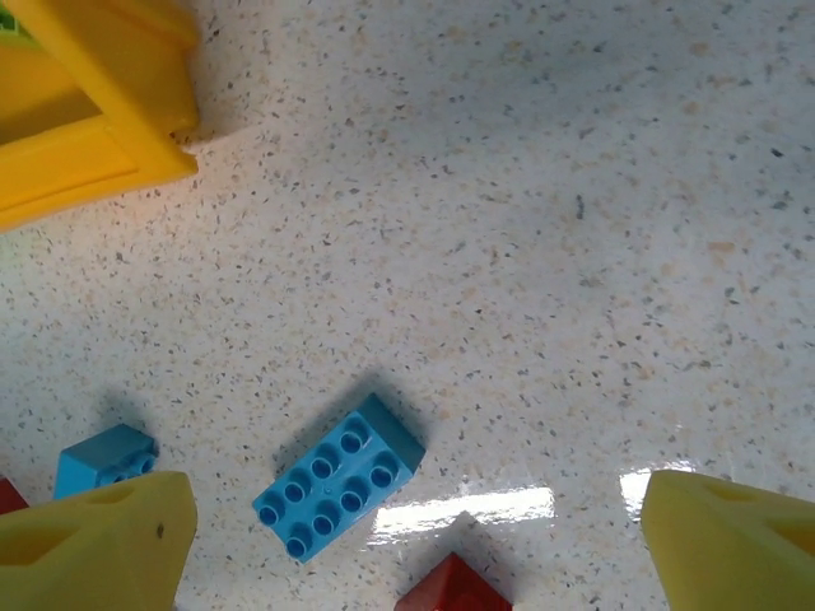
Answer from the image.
how much do we shift the wrist sideways to center the fingers on the blue lego near (338,475)
In centimetres, please.
Answer:
2.8 cm left
